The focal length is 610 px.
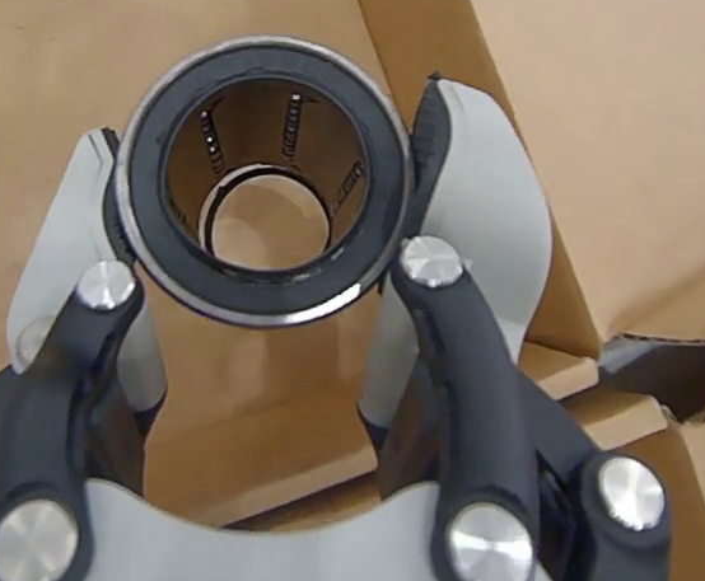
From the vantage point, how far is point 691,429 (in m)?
0.18

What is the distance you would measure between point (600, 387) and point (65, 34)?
20.8 centimetres

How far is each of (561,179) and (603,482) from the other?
0.355 ft

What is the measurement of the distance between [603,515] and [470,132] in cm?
5.9

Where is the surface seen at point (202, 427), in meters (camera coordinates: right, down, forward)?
(-0.051, 0.045, 0.216)

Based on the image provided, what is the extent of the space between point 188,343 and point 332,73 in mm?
132

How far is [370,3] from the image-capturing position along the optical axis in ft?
0.71

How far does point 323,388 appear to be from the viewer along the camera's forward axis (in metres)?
0.22

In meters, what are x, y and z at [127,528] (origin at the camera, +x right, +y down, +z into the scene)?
(-0.023, 0.024, 0.066)

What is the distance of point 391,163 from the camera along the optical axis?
108 millimetres

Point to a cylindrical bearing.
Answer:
(266, 179)

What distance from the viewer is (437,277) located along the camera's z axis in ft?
0.30

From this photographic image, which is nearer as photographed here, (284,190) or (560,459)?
(560,459)

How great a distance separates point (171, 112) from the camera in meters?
0.10

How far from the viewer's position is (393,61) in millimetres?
215

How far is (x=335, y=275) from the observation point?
0.11m

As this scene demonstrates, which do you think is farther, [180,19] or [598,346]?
[180,19]

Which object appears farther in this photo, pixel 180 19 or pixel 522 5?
pixel 180 19
